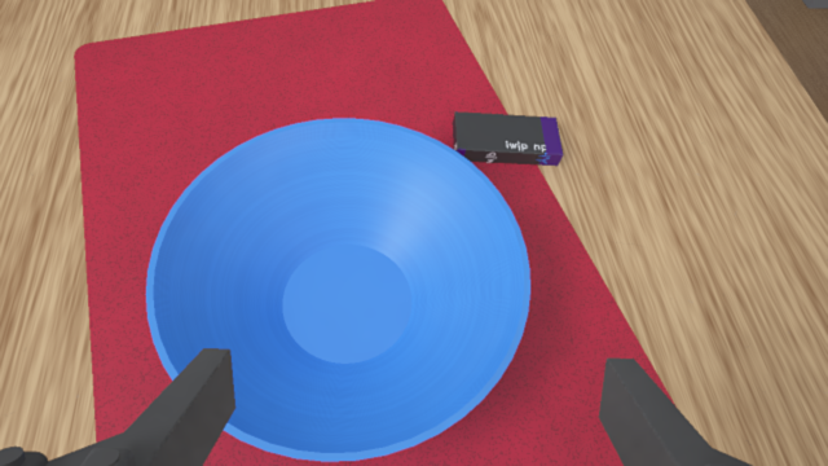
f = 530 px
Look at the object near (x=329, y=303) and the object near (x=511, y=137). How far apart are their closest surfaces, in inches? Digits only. 2.6
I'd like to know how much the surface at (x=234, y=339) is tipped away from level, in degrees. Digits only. 42
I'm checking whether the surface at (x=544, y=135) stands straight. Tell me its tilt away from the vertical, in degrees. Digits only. 90
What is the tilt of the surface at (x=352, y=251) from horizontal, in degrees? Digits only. 1
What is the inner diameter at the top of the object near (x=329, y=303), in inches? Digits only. 8.8
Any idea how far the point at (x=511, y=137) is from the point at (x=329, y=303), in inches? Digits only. 8.3
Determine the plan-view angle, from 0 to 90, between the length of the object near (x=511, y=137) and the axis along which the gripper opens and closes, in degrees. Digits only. 2
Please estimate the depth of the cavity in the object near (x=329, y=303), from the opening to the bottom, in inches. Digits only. 2.5
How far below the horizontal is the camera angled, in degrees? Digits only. 59
